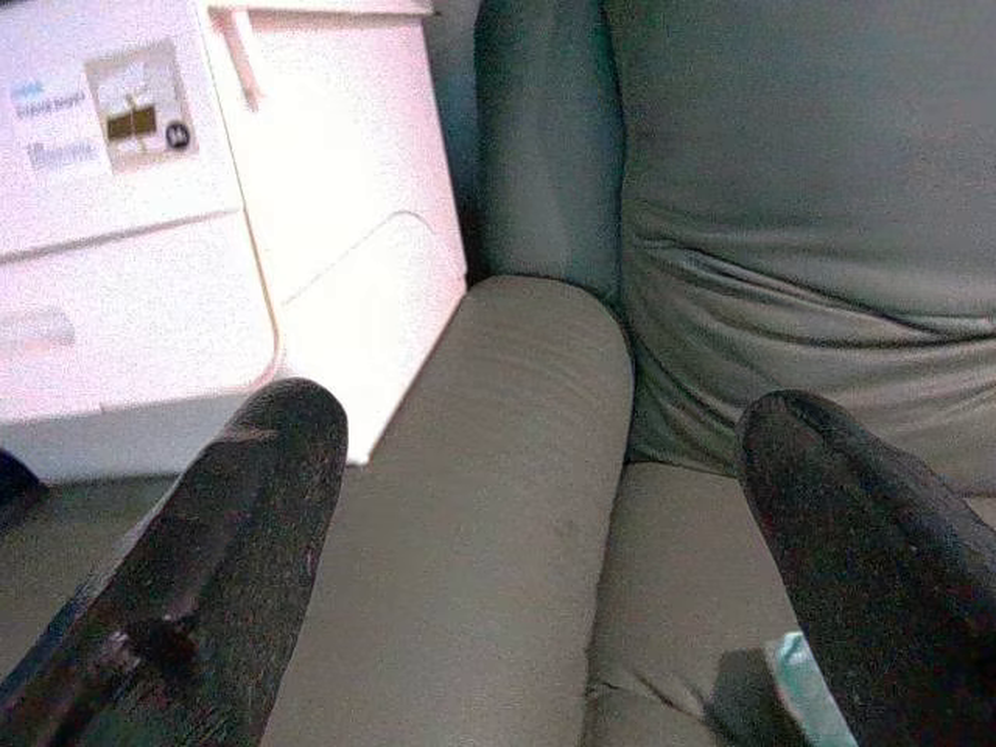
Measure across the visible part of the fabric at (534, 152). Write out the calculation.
True span ≈ 15.6 cm
Edges: (481, 154), (621, 150)
Span in the image = √((621 − 481)² + (154 − 150)²) = 140 px
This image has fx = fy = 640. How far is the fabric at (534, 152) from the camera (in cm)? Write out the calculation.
Distance from the camera = focal length × true span / span in the image = 640 × 15.6 / 140 = 71.3 cm
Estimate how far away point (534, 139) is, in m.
0.665
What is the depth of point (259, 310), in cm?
30.4
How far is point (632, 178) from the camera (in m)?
0.626
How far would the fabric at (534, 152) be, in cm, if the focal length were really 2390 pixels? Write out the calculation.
Distance from the camera = focal length × true span / span in the image = 2390 × 15.6 / 140 = 266.3 cm
